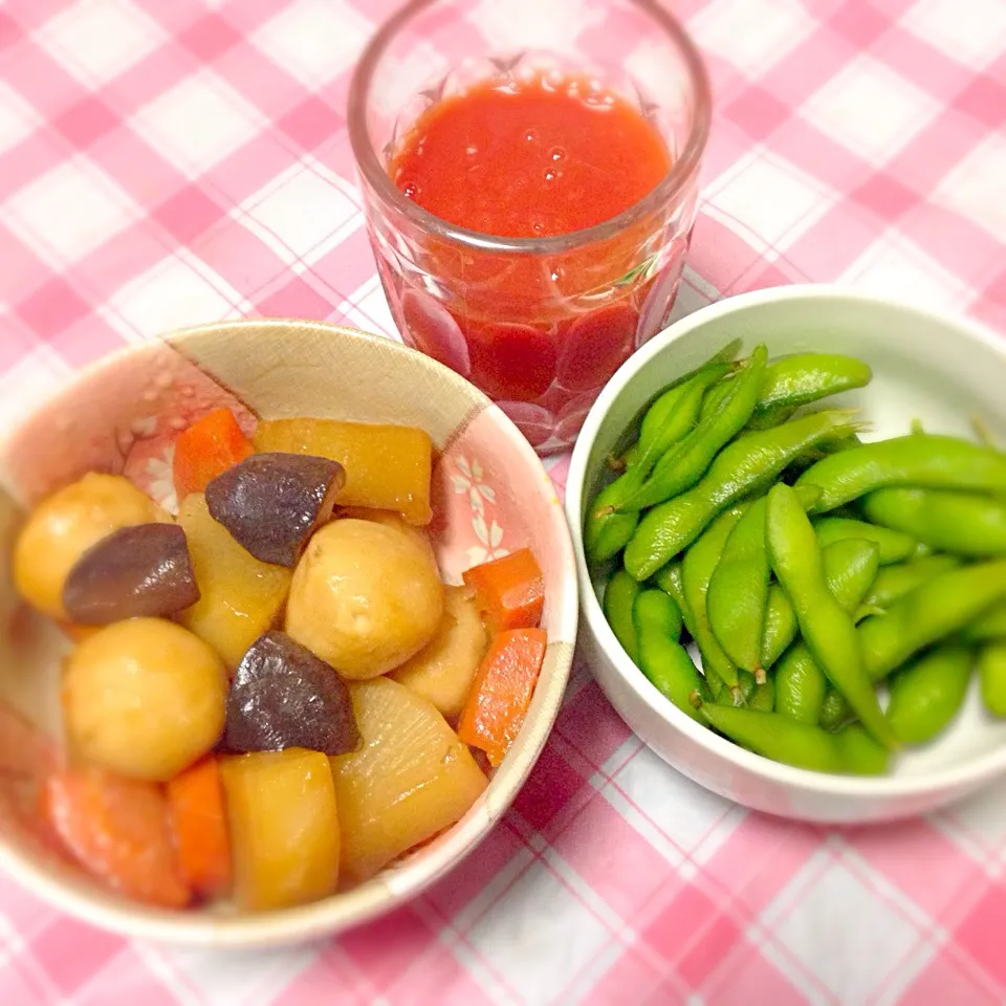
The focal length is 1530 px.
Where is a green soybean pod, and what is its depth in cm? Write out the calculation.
Pixel: (821, 607)
Edges: (770, 491), (886, 745)
Size in the image = sqrt((886 - 770)**2 + (745 - 491)**2) = 279 px
Real size ~ 6.2 cm
Depth = focal length * real size / size in the image = 1530 * 6.2 / 279 = 34.0 cm
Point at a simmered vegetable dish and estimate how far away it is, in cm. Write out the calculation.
Pixel: (270, 665)
Edges: (44, 800), (530, 552)
Size in the image = sqrt((530 - 44)**2 + (800 - 552)**2) = 546 px
Real size ~ 11.8 cm
Depth = focal length * real size / size in the image = 1530 * 11.8 / 546 = 33.1 cm
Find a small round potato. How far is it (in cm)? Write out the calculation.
Pixel: (145, 698)
Edges: (63, 700), (226, 694)
Size in the image = sqrt((226 - 63)**2 + (700 - 694)**2) = 163 px
Real size ~ 3.4 cm
Depth = focal length * real size / size in the image = 1530 * 3.4 / 163 = 31.9 cm
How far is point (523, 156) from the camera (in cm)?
39.1
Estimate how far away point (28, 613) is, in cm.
33.1
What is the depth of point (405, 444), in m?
0.363
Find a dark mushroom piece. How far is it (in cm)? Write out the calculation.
Pixel: (276, 503)
Edges: (215, 520), (345, 482)
Size in the image = sqrt((345 - 215)**2 + (520 - 482)**2) = 135 px
Real size ~ 3.0 cm
Depth = focal length * real size / size in the image = 1530 * 3.0 / 135 = 34.0 cm
